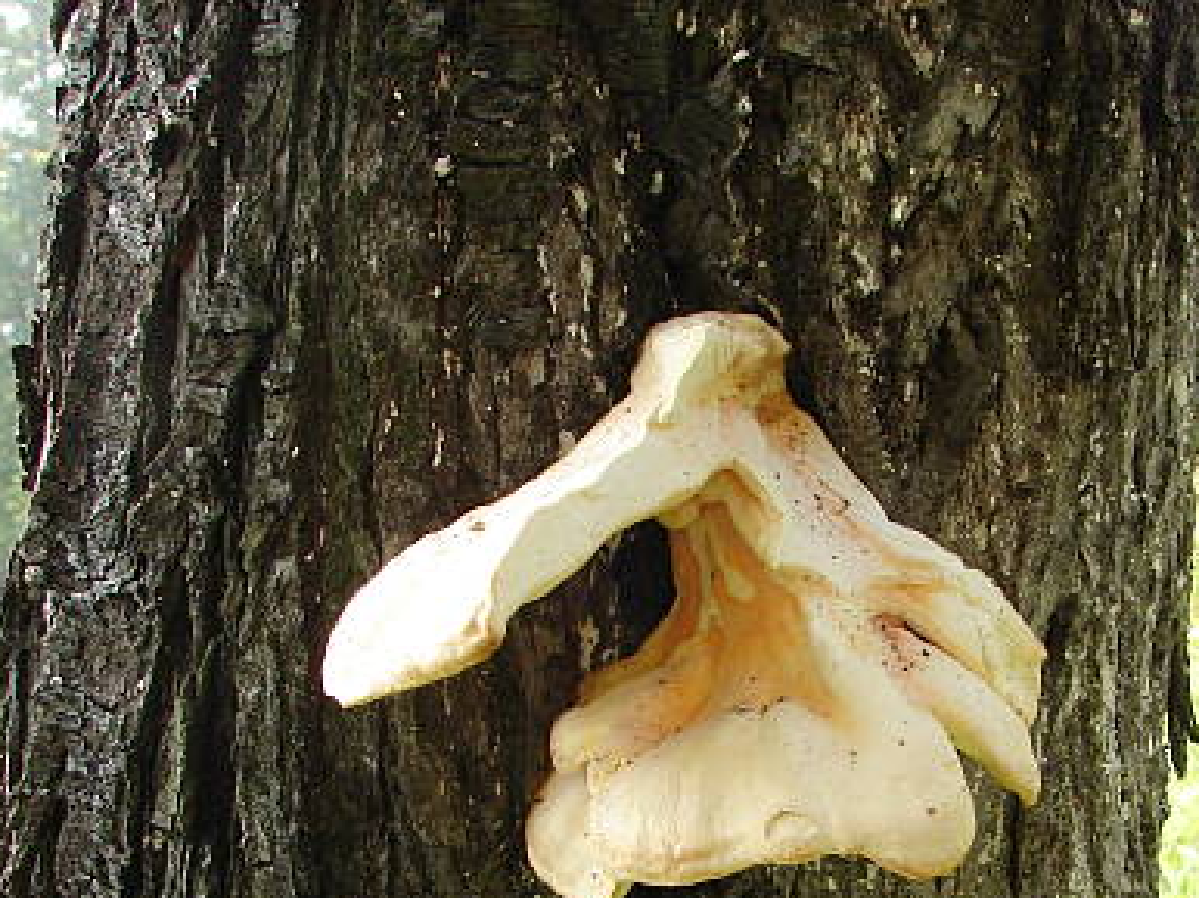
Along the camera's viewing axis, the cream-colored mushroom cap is 744 mm out.
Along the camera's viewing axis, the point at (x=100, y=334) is 783 mm out.
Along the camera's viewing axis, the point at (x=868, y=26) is 766 mm out.
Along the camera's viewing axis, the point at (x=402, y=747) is 778 mm out.
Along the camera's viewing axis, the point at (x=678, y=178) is 779 mm out.
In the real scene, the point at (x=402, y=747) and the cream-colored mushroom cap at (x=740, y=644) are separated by 135 mm, point to point.
